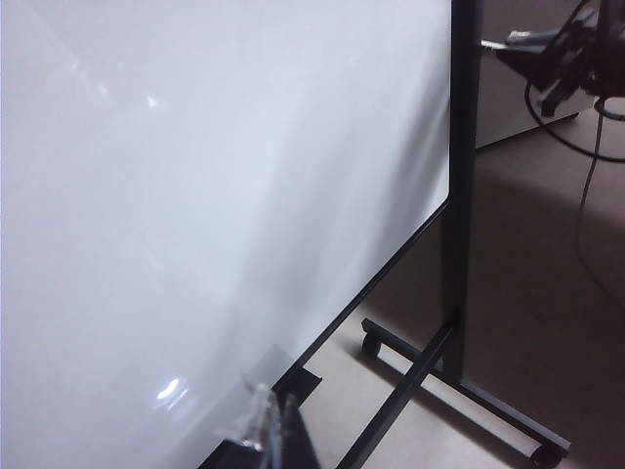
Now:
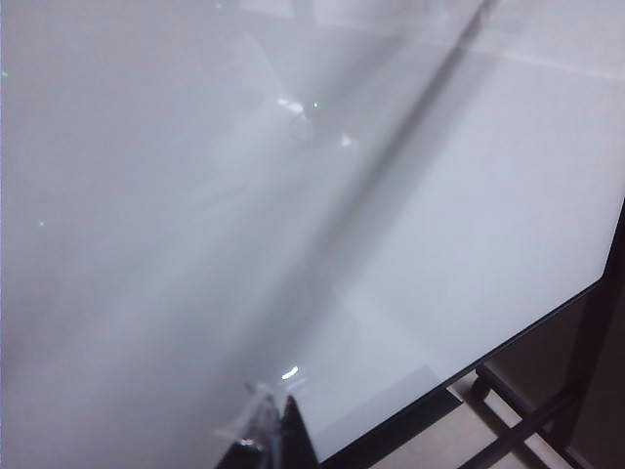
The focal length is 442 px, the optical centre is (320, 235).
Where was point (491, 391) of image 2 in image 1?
[382, 344]
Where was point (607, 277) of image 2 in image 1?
[454, 194]
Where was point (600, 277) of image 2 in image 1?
[446, 195]
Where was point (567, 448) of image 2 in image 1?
[462, 382]
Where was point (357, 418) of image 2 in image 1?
[184, 446]
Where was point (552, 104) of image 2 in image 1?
out of view
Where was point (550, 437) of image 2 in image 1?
[443, 375]
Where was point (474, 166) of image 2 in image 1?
[226, 52]
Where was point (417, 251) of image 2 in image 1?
[180, 196]
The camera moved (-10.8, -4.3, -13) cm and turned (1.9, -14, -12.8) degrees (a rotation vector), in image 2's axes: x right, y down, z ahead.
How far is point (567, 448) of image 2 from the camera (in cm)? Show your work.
Same point in image 1: (462, 382)
Lens distortion: small
With the camera's turn undone = (462, 382) rotated by (-1.9, 14, 12.8) degrees = (551, 460)
Shift in x = 551 - 567 = -16 px
Pixels from centre = 551 - 320 = 231 px
Depth = (focal length × move right - pixels from centre × move ahead) / shift = (442 × (-10.8) - 231 × (-13)) / (-16) = (-4773.6 - (-3003)) / (-16) = -1770.6 / (-16) = 110.7 cm
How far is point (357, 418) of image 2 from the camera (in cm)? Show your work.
Same point in image 1: (184, 446)
Lens distortion: small
With the camera's turn undone = (184, 446) rotated by (-1.9, 14, 12.8) degrees = (252, 430)
Shift in x = 252 - 357 = -105 px
Pixels from centre = 252 - 320 = -68 px
Depth = (focal length × move right - pixels from centre × move ahead) / shift = (442 × (-10.8) - (-68) × (-13)) / (-105) = (-4773.6 - 884) / (-105) = -5657.6 / (-105) = 53.9 cm
